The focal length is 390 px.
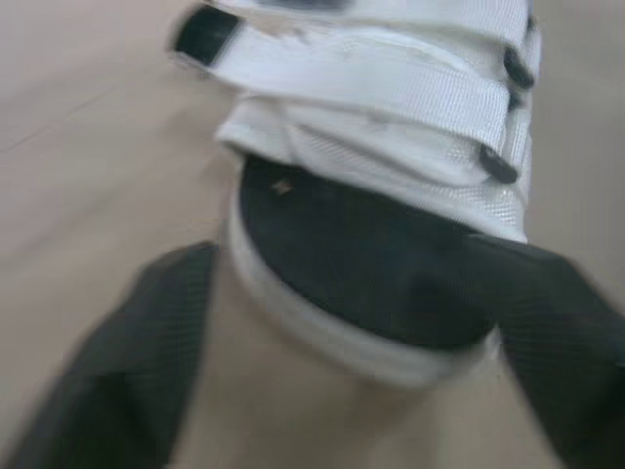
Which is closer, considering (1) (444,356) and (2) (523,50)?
(1) (444,356)

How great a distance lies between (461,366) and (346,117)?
0.243ft

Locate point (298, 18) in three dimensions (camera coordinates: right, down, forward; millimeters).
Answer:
(-6, -76, 133)

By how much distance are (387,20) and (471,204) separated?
0.066 meters

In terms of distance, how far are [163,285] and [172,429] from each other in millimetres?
26

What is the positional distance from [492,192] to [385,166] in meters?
0.030

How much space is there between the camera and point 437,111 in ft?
0.348

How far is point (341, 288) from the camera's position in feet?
0.322

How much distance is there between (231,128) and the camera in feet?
0.406

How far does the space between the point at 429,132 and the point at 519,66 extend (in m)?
0.043

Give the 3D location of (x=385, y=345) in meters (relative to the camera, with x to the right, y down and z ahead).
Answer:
(0.017, 0.027, 0.093)

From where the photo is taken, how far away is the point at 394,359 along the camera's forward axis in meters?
0.095

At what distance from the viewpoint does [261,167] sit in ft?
0.401

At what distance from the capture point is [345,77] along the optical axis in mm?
116

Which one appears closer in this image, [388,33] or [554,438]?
[554,438]

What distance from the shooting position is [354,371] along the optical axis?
4.38 inches

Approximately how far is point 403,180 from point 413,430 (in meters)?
0.067

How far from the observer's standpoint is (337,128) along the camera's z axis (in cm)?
11.0

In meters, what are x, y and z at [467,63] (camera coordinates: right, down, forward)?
(0.047, -0.053, 0.118)

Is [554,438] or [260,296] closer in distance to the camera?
[554,438]

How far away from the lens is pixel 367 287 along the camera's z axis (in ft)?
0.321
